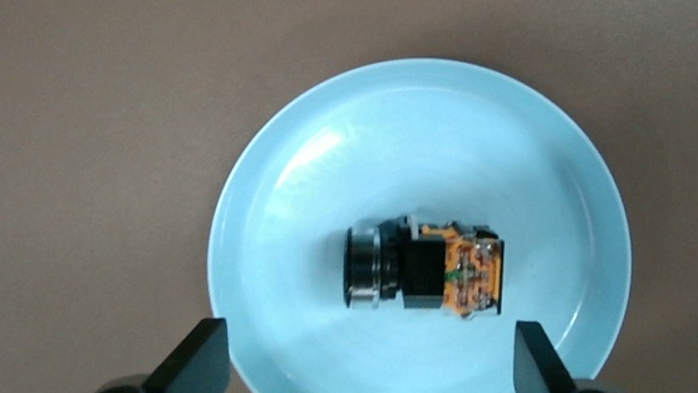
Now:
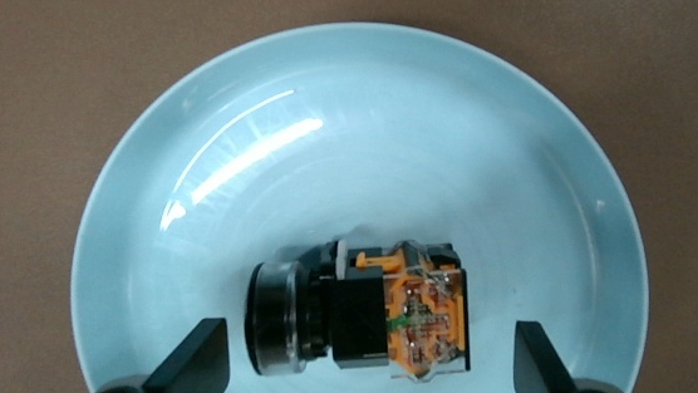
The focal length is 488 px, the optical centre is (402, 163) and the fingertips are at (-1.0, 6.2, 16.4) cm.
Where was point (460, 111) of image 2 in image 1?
[499, 126]
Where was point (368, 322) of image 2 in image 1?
[432, 272]
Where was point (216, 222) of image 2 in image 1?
[313, 196]
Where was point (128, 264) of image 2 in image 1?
[245, 224]
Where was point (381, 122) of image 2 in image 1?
[442, 131]
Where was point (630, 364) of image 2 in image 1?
[612, 330]
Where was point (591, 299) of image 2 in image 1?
[588, 277]
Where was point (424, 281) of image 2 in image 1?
[474, 246]
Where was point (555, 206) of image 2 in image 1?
[566, 203]
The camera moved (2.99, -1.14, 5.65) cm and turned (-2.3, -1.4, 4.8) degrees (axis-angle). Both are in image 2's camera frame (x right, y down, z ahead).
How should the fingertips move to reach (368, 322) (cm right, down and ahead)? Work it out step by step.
Match in image 1: (432, 272)
Lens distortion: small
With the camera's turn undone = (432, 272) rotated by (2.3, 1.4, -4.8) degrees = (452, 248)
Parallax in x = 452 − 368 = 84 px
Pixels from centre = 452 − 402 = 50 px
Depth = (focal length × move right − pixels from centre × move ahead) / parallax = (488 × 2.99 − 50 × 5.65) / 84 = (1459.12 − 282.5) / 84 = 1176.62 / 84 = 14.0 cm
Right of the camera = (x − centre x) × depth / focal length = (368 − 402) × 14.0 / 488 = -1.0 cm
Down from the camera = (y − centre y) × depth / focal length = (322 − 163) × 14.0 / 488 = 4.6 cm
From the fingertips = (right, down, depth) − fingertips = (-1.0, 4.6, 14.0) − (-1.0, 6.2, 16.4) = (0.0, -1.6, -2.4) cm
Would the fingertips close on that exact spot? no
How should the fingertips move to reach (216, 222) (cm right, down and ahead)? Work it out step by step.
Match in image 1: (313, 196)
Lens distortion: small
With the camera's turn undone = (313, 196) rotated by (2.3, 1.4, -4.8) degrees = (328, 183)
Parallax in x = 328 − 216 = 112 px
Pixels from centre = 328 − 402 = -74 px
Depth = (focal length × move right − pixels from centre × move ahead) / parallax = (488 × 2.99 − (-74) × 5.65) / 112 = (1459.12 − (-418.1)) / 112 = 1877.22 / 112 = 16.8 cm
Right of the camera = (x − centre x) × depth / focal length = (216 − 402) × 16.8 / 488 = -6.4 cm
Down from the camera = (y − centre y) × depth / focal length = (222 − 163) × 16.8 / 488 = 2.0 cm
From the fingertips = (right, down, depth) − fingertips = (-6.4, 2.0, 16.8) − (-1.0, 6.2, 16.4) = (-5.4, -4.2, 0.4) cm
Would the fingertips close on that exact spot? no
